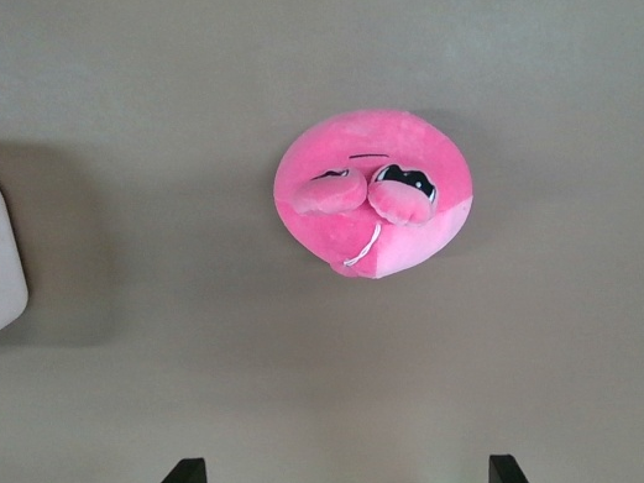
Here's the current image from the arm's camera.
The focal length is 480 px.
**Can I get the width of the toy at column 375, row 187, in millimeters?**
164 mm

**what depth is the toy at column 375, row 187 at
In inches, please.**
14.7 in

